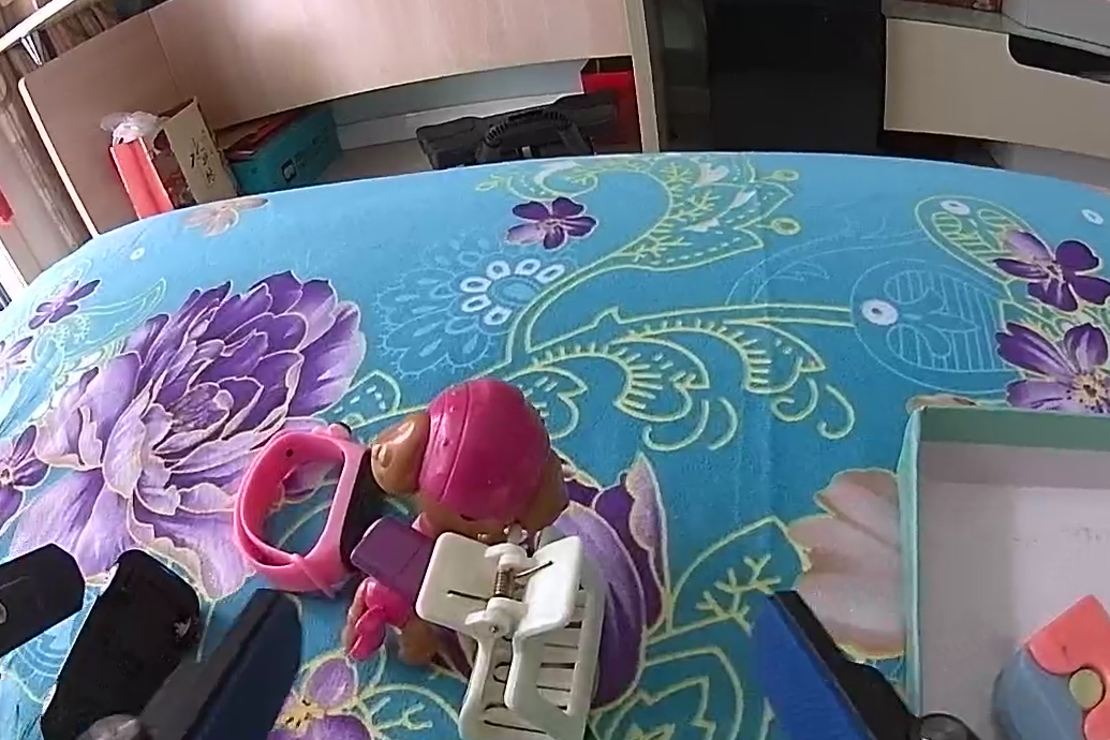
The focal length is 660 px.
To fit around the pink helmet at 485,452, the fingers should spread 0.028m.
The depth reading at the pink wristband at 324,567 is 0.184m.
